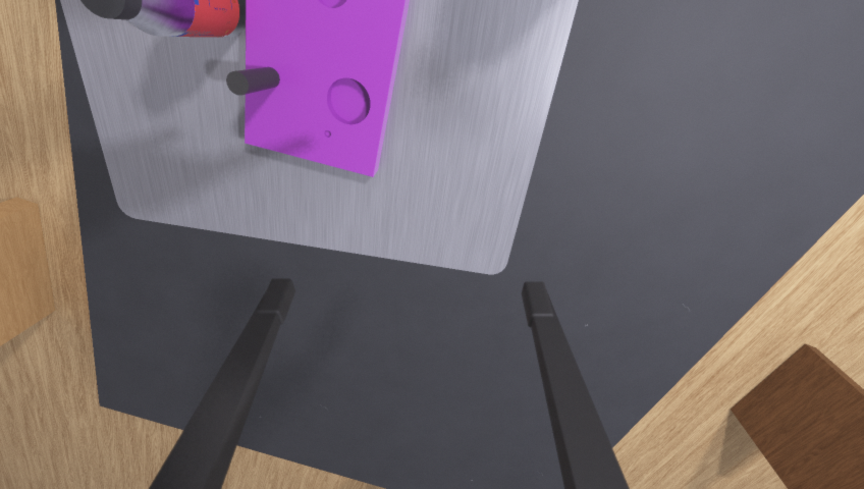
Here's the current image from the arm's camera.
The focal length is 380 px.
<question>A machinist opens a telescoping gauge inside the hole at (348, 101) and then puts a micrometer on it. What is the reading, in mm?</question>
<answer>39</answer>
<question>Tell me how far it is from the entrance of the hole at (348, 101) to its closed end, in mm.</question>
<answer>11</answer>
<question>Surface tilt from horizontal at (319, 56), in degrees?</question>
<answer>0</answer>
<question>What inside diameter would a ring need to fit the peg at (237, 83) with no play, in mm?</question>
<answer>17</answer>
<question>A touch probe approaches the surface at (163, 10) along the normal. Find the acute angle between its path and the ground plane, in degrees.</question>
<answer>23</answer>
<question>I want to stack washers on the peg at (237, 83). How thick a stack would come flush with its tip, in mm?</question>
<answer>54</answer>
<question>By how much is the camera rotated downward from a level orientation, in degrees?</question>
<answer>62</answer>
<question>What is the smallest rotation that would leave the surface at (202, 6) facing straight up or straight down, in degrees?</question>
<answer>90</answer>
